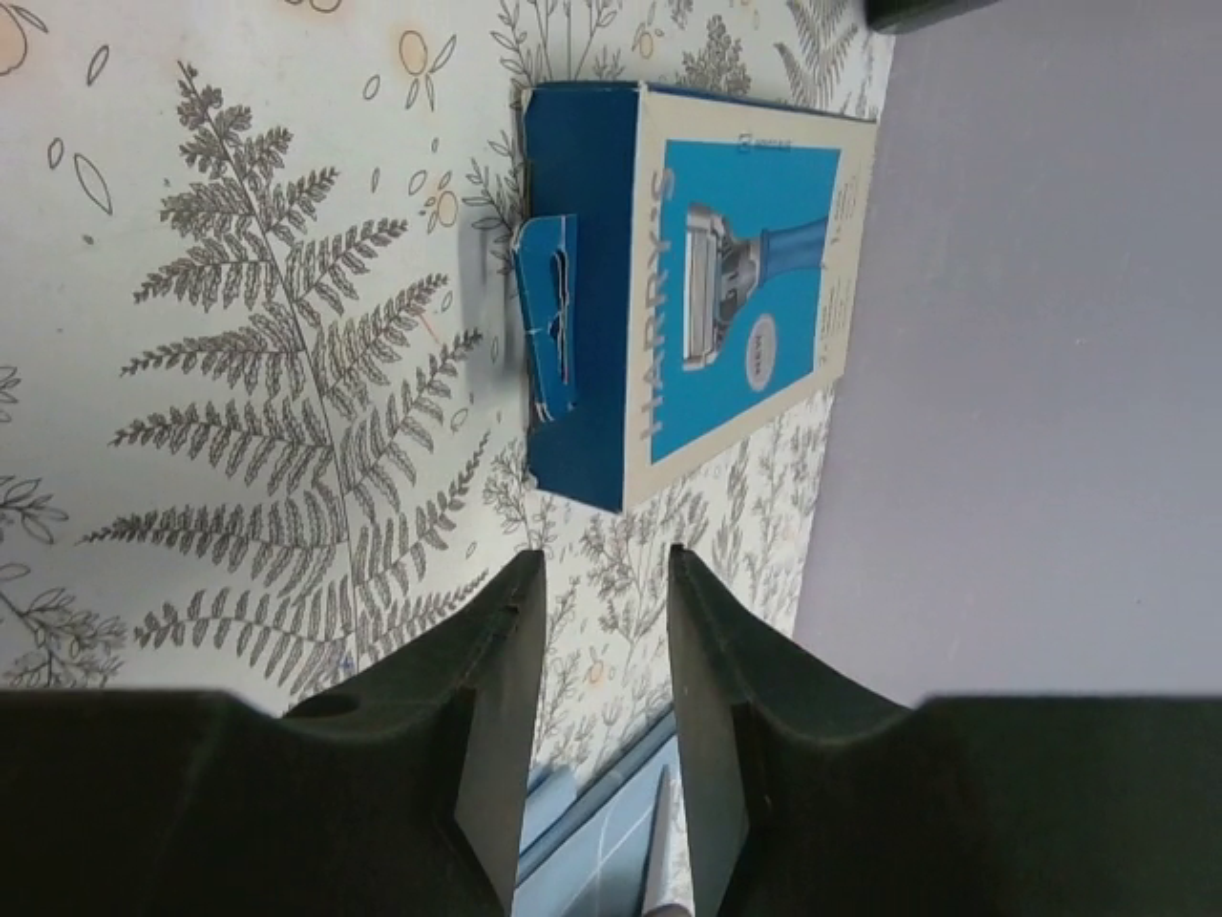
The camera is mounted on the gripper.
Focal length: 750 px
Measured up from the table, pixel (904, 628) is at 3 in.
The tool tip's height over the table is 3 in.
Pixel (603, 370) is 1 in above the table.
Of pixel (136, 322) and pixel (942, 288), pixel (942, 288) is higher.
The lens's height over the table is 6 in.
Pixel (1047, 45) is 3 in above the table.
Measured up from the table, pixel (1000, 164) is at 3 in.
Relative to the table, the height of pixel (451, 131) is 0 in.
